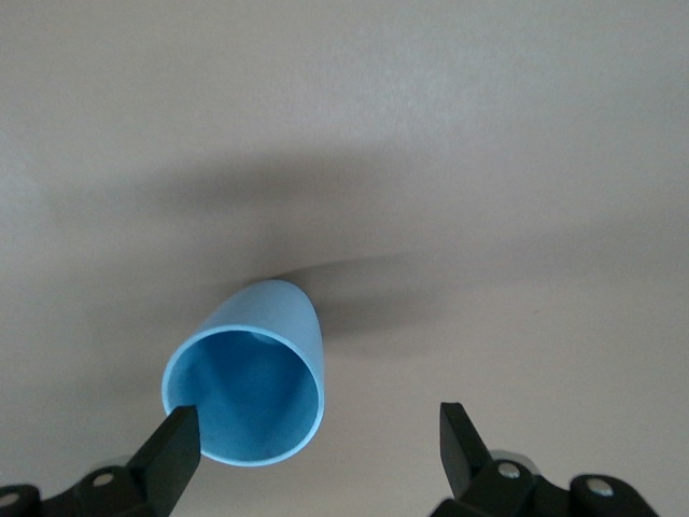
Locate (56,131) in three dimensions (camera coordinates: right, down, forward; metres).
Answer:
(-0.187, -0.083, 0.266)

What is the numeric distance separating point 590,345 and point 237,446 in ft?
0.848

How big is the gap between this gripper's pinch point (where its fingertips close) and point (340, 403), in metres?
0.167

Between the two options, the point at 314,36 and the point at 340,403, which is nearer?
the point at 314,36

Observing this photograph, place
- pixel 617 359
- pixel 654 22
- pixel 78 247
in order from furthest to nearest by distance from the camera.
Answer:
pixel 617 359 → pixel 78 247 → pixel 654 22

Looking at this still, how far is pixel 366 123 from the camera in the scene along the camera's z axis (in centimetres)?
26.5

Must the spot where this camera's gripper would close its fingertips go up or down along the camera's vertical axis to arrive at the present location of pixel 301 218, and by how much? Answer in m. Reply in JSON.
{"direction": "up", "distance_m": 0.088}

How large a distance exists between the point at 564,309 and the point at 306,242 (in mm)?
192

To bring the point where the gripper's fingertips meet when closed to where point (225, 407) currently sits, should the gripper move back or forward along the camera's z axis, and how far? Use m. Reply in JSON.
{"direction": "forward", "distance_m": 0.072}

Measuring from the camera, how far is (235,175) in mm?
274

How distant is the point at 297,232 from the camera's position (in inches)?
11.20

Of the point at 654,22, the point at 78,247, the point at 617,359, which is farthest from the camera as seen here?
the point at 617,359

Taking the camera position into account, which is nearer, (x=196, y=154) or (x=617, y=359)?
(x=196, y=154)

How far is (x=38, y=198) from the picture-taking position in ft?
0.911

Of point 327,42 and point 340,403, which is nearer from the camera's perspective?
point 327,42

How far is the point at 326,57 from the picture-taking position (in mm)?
254

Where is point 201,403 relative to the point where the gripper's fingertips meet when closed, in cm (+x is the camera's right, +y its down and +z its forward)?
(-6.8, 1.8, 6.1)

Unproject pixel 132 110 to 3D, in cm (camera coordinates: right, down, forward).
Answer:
(-13.6, -9.5, 26.2)

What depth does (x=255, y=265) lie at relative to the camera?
29.1 cm

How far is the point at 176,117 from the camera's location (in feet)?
0.864

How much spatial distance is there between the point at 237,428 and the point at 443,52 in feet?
0.822

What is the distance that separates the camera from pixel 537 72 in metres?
0.256

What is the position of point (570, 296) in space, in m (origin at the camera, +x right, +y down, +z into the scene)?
(0.160, 0.026, 0.298)

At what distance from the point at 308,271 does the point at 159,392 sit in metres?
0.153

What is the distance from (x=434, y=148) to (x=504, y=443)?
0.786ft

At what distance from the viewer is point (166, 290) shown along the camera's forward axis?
29.6cm

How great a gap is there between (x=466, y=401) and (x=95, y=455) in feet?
0.991
